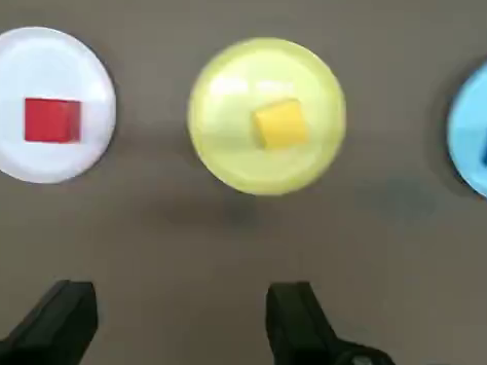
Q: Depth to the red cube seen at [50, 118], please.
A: 43.5 centimeters
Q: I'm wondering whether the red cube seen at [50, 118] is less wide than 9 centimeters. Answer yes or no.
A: yes
